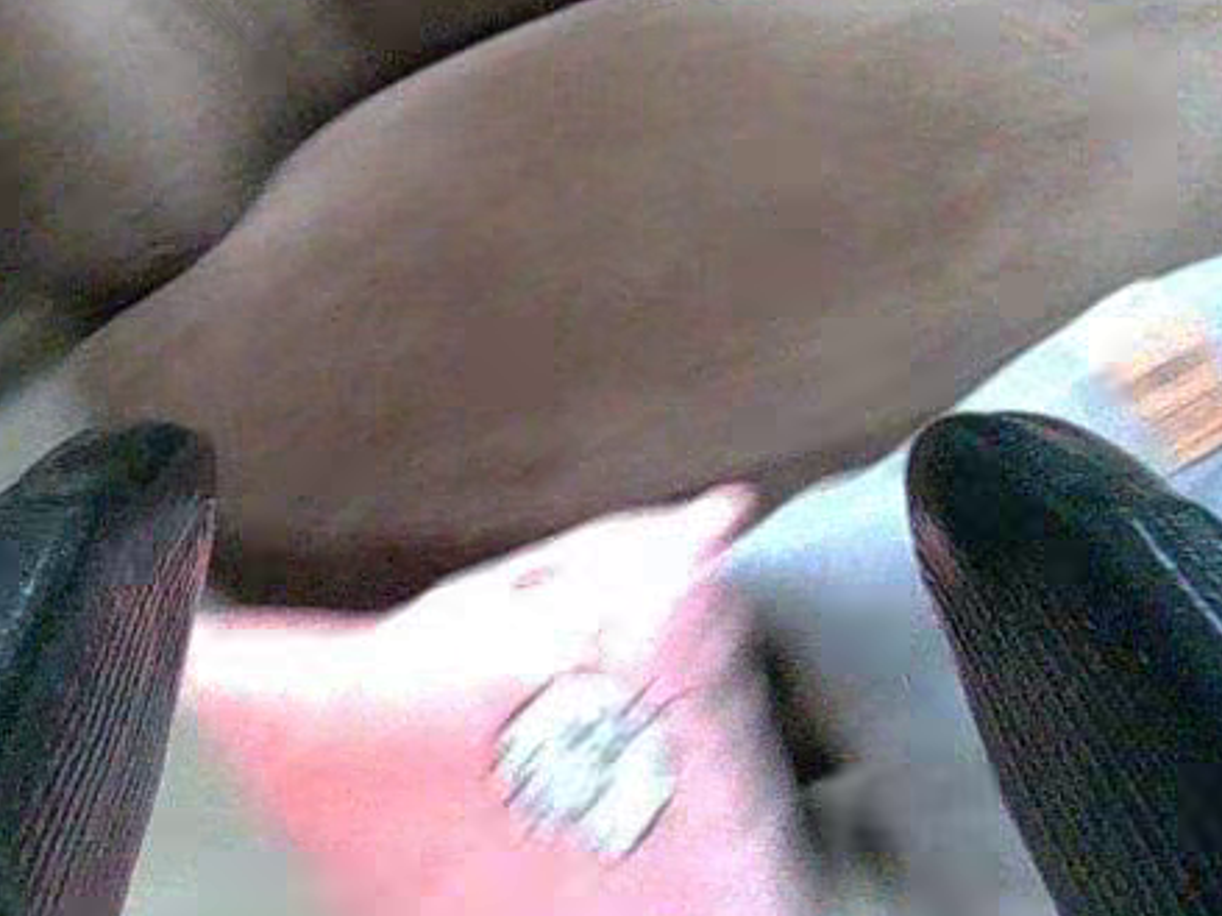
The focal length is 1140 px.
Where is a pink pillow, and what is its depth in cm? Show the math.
Pixel: (524, 778)
Edges: (306, 856), (778, 760)
Size in the image = √((778 - 306)² + (856 - 760)²) = 482 px
Physical size ≈ 22.1 cm
Distance = focal length × physical size / size in the image = 1140 × 22.1 / 482 = 52.3 cm
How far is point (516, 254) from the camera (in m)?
0.60
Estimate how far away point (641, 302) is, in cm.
55.5
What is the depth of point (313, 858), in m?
0.53
